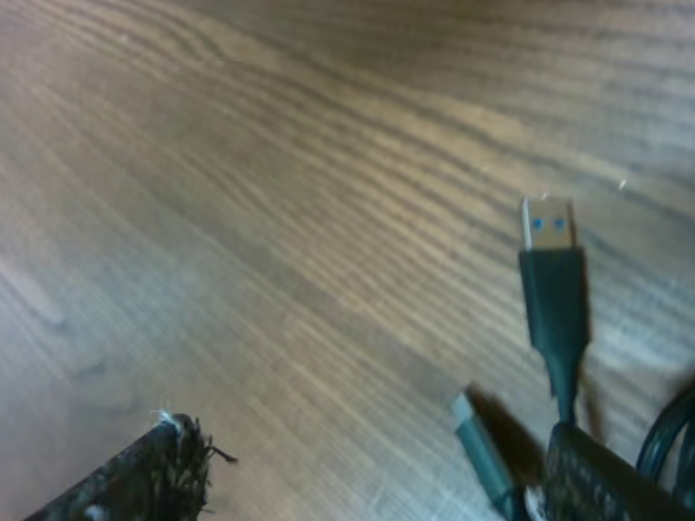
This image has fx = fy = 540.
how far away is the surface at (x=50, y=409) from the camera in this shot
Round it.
28 cm
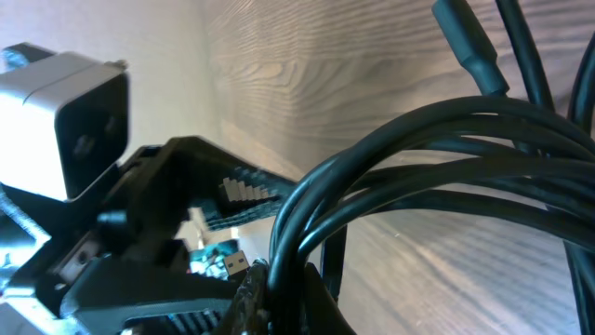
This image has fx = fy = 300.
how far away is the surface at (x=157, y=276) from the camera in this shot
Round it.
11 cm
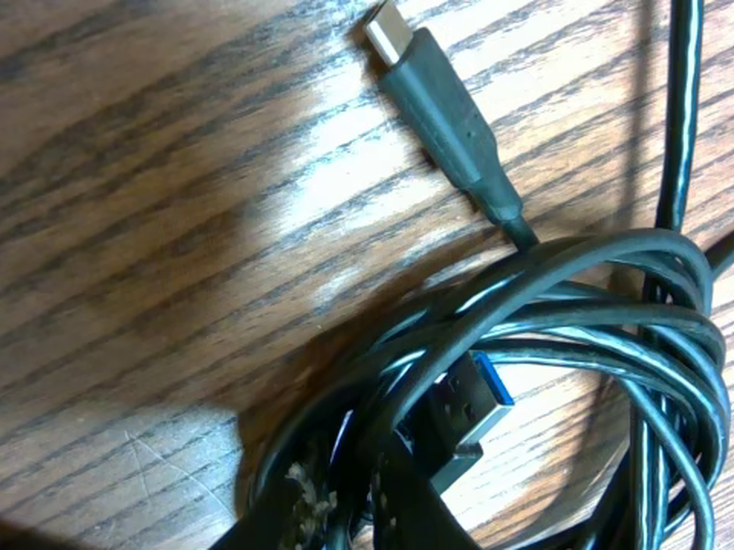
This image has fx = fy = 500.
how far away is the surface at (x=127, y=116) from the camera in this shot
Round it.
7 cm
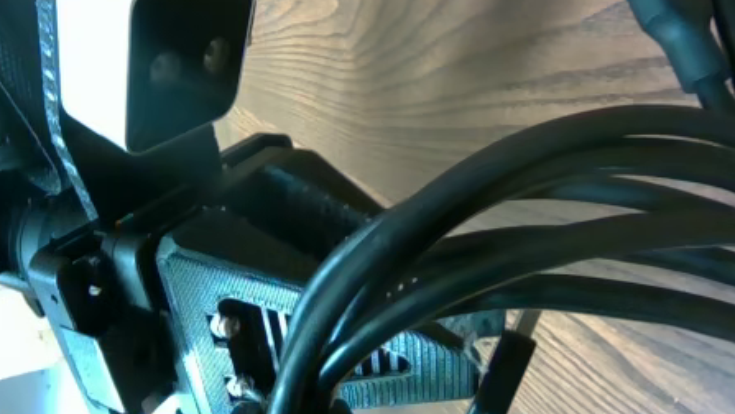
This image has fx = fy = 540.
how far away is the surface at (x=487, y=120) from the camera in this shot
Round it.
23 cm
